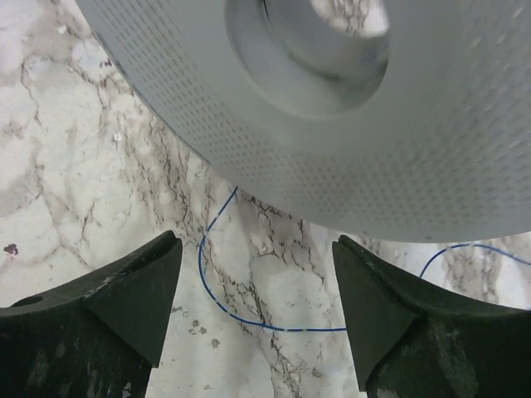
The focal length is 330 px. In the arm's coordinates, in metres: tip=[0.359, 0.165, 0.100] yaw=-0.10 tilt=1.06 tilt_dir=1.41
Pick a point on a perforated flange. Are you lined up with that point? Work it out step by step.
Perforated flange: at (332, 116)
Spot straight below the gripper: (249, 251)
Gap right in the image ≈ 0.023 m
Gap up in the image ≈ 0.040 m
Image right, in the arm's axes = (cos(yaw), sin(yaw)) = (cos(-0.10), sin(-0.10)) = (0.995, -0.100)
Image up, in the arm's axes = (-sin(yaw), cos(yaw)) = (0.100, 0.995)
Move = gap right × image right + gap up × image up = 0.023 × (0.995, -0.100) + 0.040 × (0.100, 0.995) = (0.027, 0.038) m
New position = tip + move = (0.359, 0.165) + (0.027, 0.038) = (0.386, 0.203) m
Length of the move = √(0.027² + 0.038²) = 0.047 m
Lined up (within 0.02 m)? 0.047 ≥ 0.02, so no
